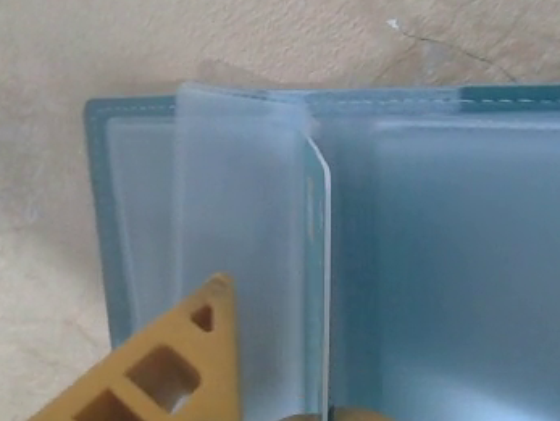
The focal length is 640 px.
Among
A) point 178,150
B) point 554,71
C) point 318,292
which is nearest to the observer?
point 554,71

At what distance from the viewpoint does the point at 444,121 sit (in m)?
0.11

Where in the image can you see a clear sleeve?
[242, 234]

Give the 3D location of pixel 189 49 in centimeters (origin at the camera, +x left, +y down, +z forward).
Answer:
(2.0, -3.6, 14.5)

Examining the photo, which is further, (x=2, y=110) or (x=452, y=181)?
(x=2, y=110)

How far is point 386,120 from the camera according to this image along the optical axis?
115mm

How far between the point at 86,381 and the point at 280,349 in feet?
0.17

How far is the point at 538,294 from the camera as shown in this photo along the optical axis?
0.10 meters

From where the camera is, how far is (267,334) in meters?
0.14

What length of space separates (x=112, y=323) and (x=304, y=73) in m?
0.10

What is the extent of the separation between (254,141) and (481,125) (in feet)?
0.17

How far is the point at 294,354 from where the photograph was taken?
0.14m

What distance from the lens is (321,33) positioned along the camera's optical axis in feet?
0.40

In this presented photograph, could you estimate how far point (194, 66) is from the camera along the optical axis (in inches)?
5.73

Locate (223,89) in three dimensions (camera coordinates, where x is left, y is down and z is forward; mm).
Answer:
(12, -27, 141)

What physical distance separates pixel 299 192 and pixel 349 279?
0.069ft

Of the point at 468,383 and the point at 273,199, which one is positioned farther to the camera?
the point at 273,199

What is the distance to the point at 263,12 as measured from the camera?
0.13m
